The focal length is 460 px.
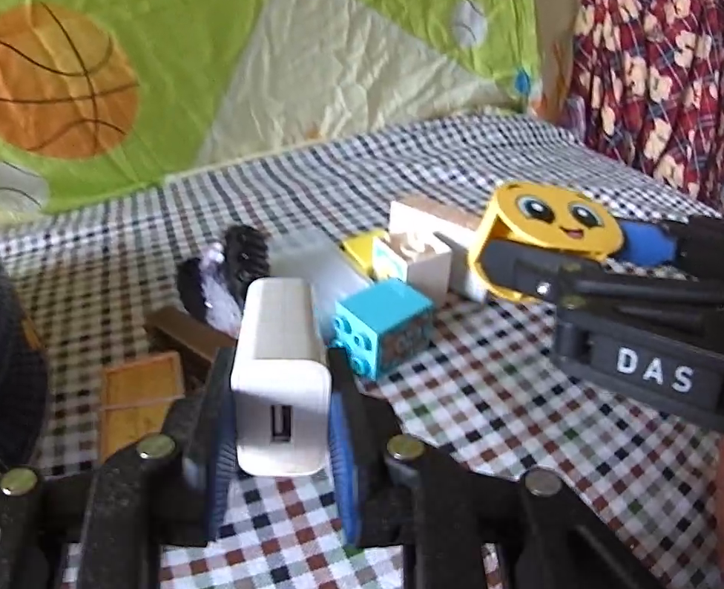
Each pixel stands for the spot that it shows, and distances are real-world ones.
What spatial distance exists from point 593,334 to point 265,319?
0.084 meters

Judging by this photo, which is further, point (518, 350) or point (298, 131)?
point (298, 131)

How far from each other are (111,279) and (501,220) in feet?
0.863

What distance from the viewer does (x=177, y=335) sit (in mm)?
211

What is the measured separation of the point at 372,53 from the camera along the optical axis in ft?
1.509

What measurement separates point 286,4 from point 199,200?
0.218 meters

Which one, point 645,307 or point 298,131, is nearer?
point 645,307

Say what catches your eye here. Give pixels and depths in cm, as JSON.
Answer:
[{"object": "white USB charger", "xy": [280, 394], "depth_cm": 9.8}]

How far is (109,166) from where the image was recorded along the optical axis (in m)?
0.377

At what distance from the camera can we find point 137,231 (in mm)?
346

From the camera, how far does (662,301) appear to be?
11.0 cm

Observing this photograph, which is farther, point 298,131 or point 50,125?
point 298,131

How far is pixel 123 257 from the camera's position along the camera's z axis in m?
0.312

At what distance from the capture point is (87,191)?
383 millimetres

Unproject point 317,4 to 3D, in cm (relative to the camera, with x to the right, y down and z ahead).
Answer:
(-3.5, -29.6, 39.6)

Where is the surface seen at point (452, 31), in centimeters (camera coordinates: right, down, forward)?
(12.6, -32.2, 49.4)

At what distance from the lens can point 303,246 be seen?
0.924ft

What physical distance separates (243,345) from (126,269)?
243 millimetres
